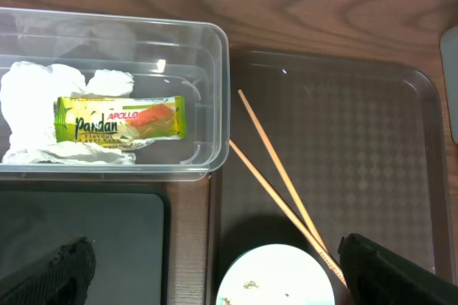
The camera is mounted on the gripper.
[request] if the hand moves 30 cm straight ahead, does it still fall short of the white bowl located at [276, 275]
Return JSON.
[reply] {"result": false}
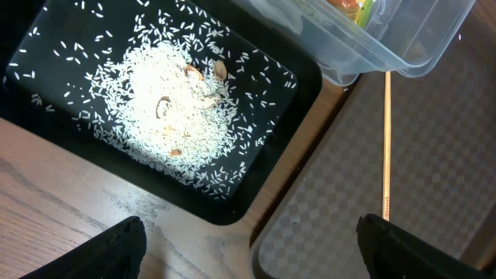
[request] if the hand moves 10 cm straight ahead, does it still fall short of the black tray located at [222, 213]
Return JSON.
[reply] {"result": true}
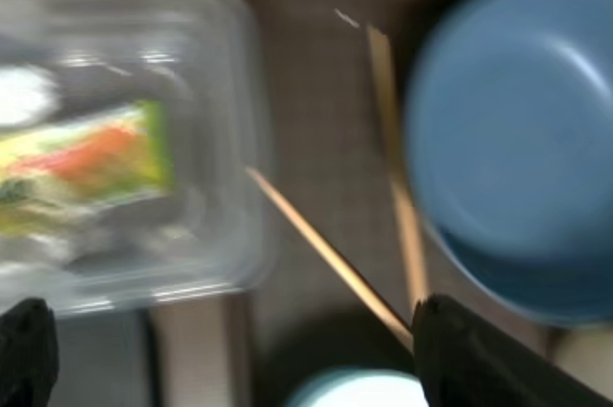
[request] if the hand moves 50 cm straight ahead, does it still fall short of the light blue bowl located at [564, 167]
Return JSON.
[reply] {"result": false}
